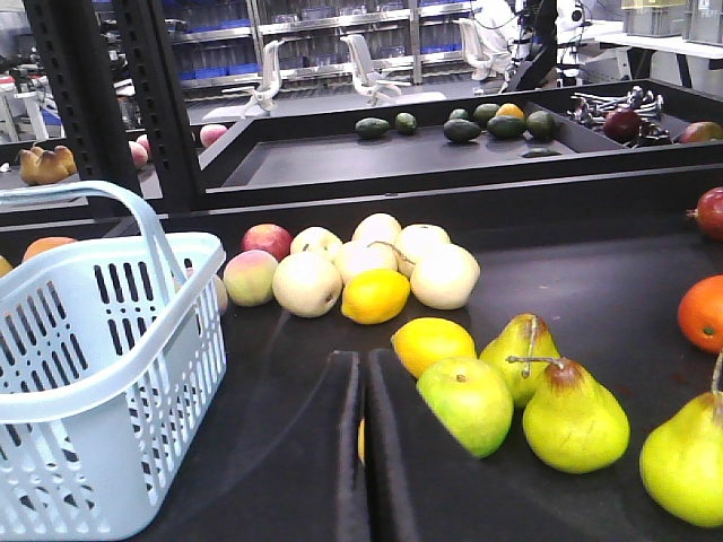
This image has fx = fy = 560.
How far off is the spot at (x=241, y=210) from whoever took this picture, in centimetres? It's 92.0 cm away.
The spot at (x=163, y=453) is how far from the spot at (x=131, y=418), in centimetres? Roughly 5.8 cm.
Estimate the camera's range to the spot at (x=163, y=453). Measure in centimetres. Somewhere near 44.6 cm.
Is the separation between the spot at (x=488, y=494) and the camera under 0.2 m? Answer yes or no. yes
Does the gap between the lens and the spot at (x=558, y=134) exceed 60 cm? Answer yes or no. yes
